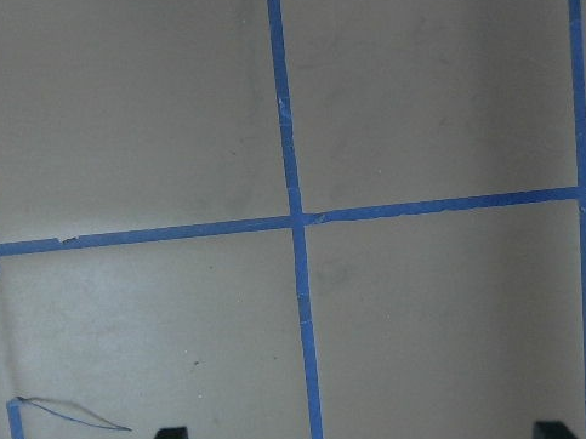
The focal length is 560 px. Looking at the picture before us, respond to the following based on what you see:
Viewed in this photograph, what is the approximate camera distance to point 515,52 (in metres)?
0.445

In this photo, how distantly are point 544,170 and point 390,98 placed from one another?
139mm

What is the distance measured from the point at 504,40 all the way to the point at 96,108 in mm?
324

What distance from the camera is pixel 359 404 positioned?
470 mm

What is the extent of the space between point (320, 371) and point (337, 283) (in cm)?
7.6

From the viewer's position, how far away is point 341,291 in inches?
18.15

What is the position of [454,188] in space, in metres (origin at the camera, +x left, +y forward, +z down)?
(-0.131, 0.454, -0.025)

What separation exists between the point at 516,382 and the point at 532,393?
1.7 centimetres

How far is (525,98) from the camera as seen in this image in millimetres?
449

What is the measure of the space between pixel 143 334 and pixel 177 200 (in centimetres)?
11.3

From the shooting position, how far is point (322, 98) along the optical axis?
0.447m

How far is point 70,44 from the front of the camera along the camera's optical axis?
44.2 centimetres

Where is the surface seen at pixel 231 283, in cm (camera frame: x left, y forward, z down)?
(5.0, 46.0, 5.2)

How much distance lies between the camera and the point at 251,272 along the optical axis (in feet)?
1.506

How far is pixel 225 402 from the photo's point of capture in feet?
1.537

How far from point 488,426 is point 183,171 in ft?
1.093

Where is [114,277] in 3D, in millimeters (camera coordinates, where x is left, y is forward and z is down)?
(143, 458, 46)

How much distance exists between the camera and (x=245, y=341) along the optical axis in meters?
0.464
